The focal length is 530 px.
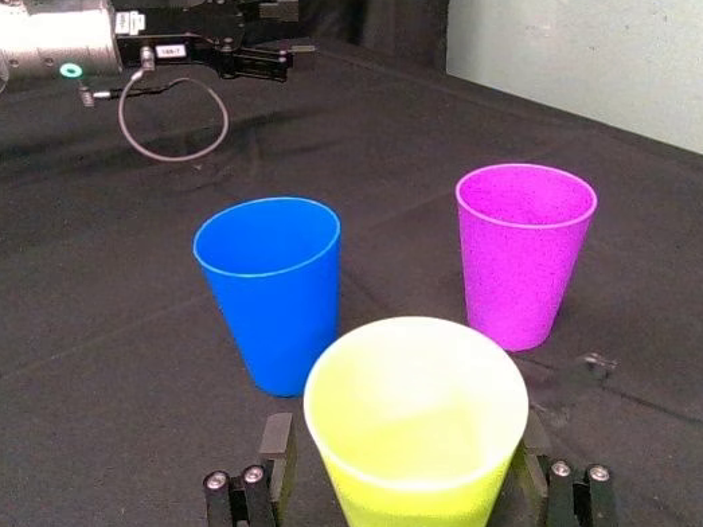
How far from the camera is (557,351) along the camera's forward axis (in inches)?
10.70

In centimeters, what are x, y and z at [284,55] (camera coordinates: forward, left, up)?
(41.2, 5.2, 16.2)

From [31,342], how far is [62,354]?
0.026m

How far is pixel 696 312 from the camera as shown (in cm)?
28.8

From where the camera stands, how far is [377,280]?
0.335m

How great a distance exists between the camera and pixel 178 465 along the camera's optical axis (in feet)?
0.768

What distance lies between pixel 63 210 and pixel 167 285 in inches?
6.42

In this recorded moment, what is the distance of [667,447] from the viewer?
22.2 cm

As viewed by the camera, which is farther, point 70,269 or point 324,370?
point 70,269

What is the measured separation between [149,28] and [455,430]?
14.83 inches

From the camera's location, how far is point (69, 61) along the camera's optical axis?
0.394 meters

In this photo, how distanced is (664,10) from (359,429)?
0.743 m

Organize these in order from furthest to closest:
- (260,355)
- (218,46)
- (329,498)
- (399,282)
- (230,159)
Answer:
(230,159)
(218,46)
(399,282)
(260,355)
(329,498)

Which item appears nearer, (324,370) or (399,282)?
(324,370)

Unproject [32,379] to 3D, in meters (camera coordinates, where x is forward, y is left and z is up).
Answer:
(0.284, 0.169, -0.062)

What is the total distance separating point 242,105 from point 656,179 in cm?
44.7

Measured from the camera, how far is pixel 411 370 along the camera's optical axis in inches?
7.02

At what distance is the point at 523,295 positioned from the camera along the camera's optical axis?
0.245 meters

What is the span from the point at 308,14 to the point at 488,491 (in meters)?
0.879

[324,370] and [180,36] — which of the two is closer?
[324,370]

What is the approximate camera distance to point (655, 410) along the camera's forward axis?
0.777ft

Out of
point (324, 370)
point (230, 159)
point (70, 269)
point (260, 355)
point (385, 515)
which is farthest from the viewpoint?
point (230, 159)

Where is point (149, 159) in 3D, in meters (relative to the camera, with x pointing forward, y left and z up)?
(0.517, 0.195, 0.101)
